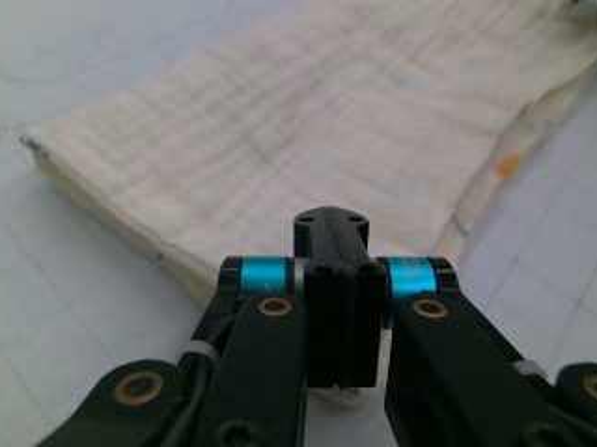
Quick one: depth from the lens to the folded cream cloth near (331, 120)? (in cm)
18.8
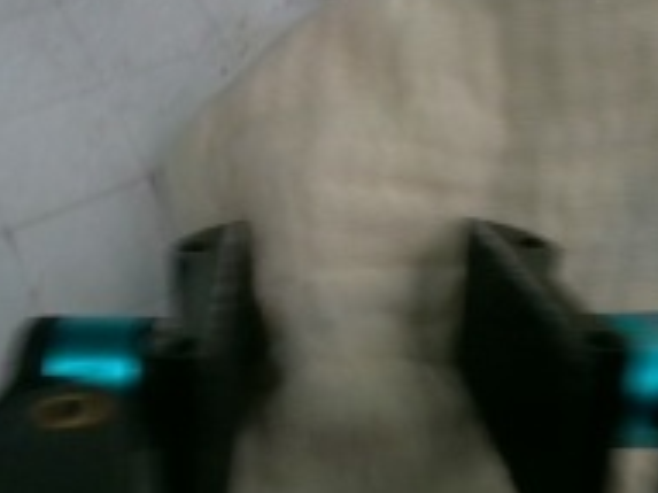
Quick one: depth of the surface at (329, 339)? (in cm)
9.7
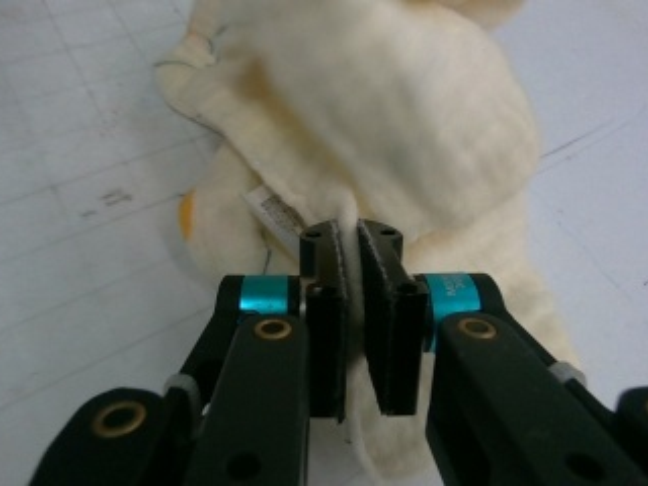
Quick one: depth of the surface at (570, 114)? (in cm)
20.1
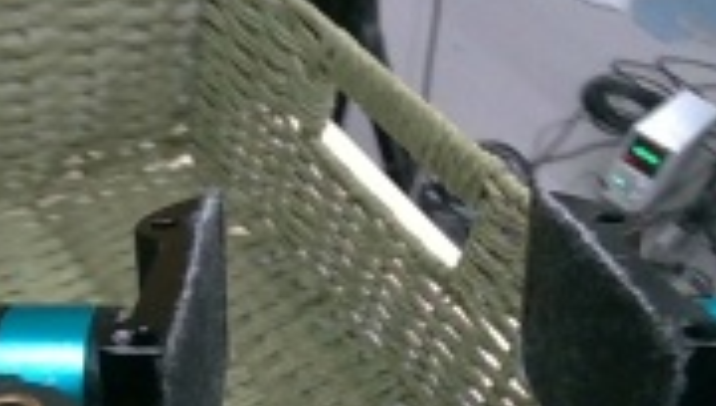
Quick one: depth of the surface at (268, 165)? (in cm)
36.0
